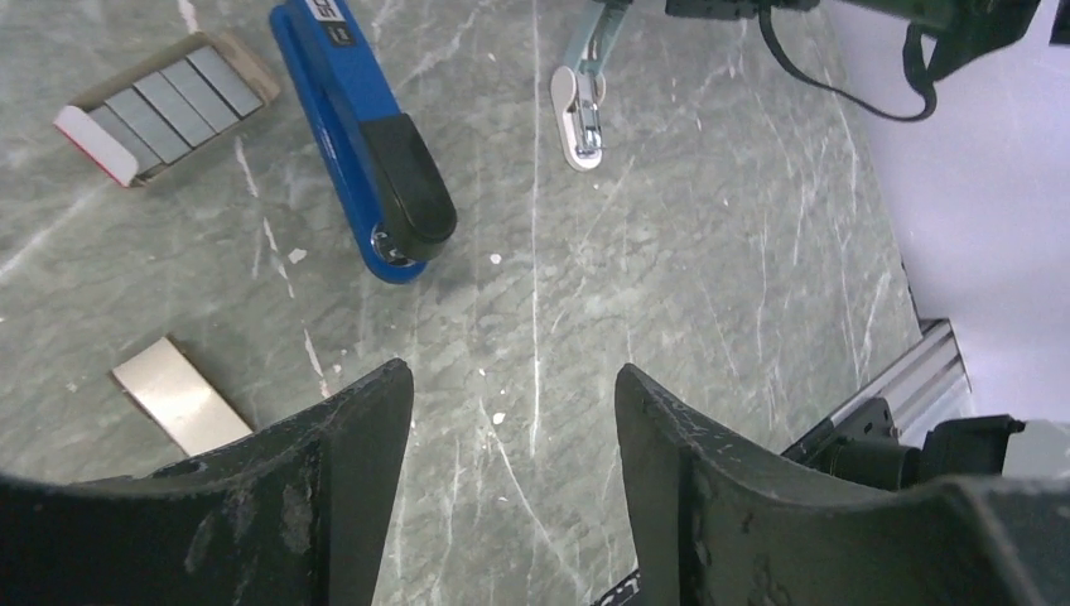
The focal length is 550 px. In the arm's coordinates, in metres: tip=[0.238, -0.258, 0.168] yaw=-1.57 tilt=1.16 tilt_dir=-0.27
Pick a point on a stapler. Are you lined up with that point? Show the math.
Stapler: at (372, 148)
Going straight down, the gripper lands at: (362, 387)
Gap right in the image ≈ -0.017 m
Gap up in the image ≈ 0.104 m
Image right, in the arm's axes = (cos(yaw), sin(yaw)) = (cos(-1.57), sin(-1.57)) = (0.001, -1.000)
Image up, in the arm's axes = (-sin(yaw), cos(yaw)) = (1.000, 0.001)
Move = gap right × image right + gap up × image up = -0.017 × (0.001, -1.000) + 0.104 × (1.000, 0.001) = (0.104, 0.017) m
Goal = tip + move = (0.238, -0.258) + (0.104, 0.017) = (0.342, -0.241) m
Length of the move = √(0.104² + 0.017²) = 0.105 m
Lined up (within 0.02 m)? 0.105 ≥ 0.02, so no
